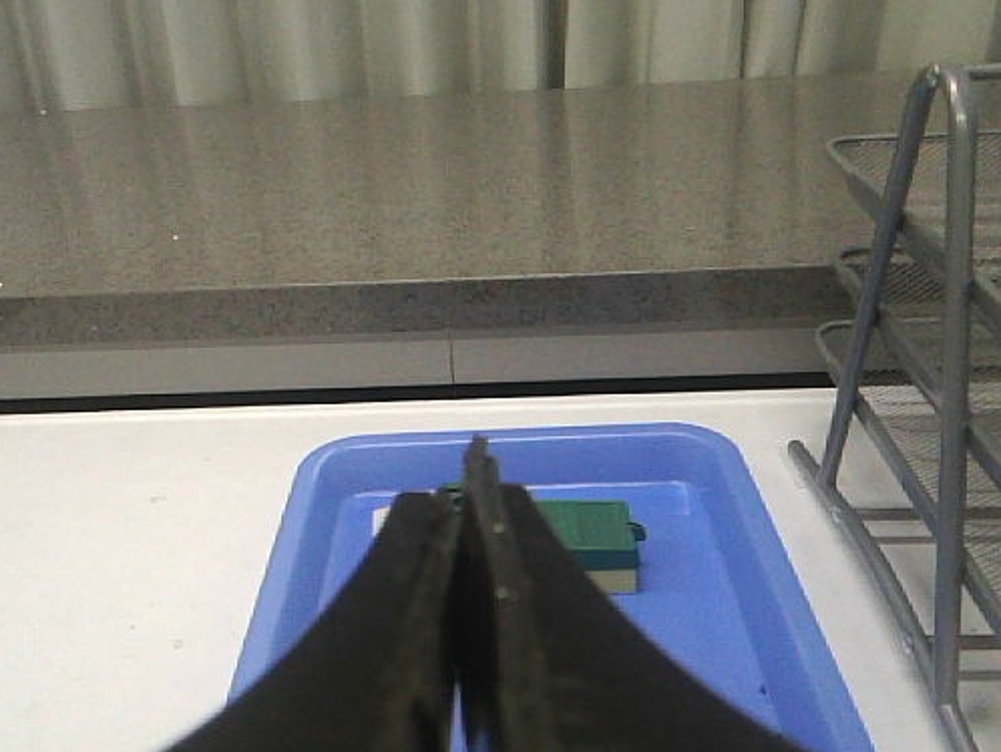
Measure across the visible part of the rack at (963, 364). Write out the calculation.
Real size ≈ 27.4 cm
Edge pixels: (944, 67), (944, 728)
Apparent size = 728 - 67 = 661 px
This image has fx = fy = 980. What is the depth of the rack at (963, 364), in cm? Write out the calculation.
Depth = focal length · real size / apparent size = 980 · 27.4 / 661 = 40.6 cm
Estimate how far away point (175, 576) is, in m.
0.563
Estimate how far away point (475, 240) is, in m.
0.764
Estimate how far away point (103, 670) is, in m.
0.499
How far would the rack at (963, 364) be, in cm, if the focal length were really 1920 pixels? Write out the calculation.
Depth = focal length · real size / apparent size = 1920 · 27.4 / 661 = 79.6 cm
